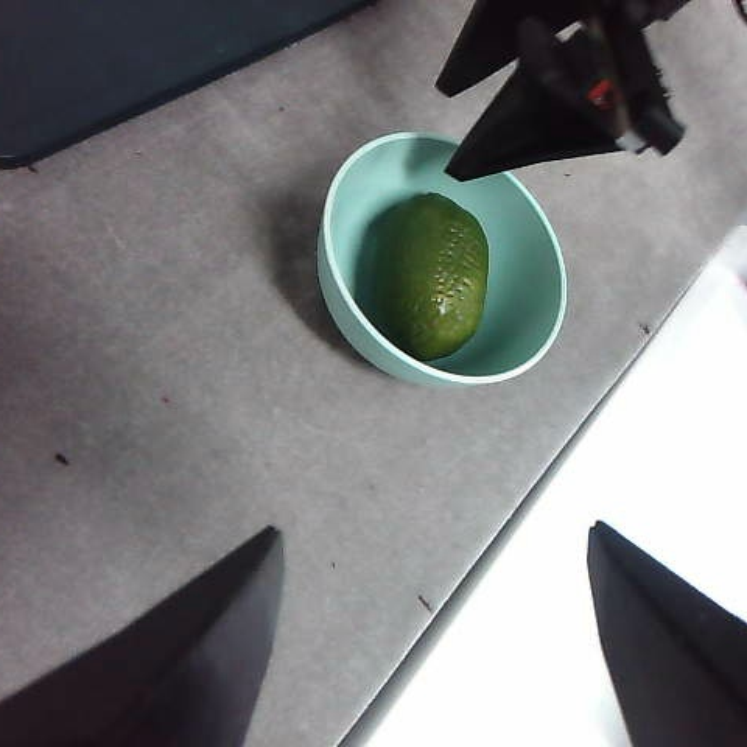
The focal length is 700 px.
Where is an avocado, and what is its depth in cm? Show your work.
Pixel: (431, 276)
Edge pixels: (374, 277), (486, 277)
Size in pixels = 486 - 374 = 112 px
Physical size ≈ 5.2 cm
Depth = focal length · physical size / size in pixels = 700 · 5.2 / 112 = 32.5 cm
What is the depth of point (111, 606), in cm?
25.9
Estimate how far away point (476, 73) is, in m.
0.322
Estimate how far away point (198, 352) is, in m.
0.302
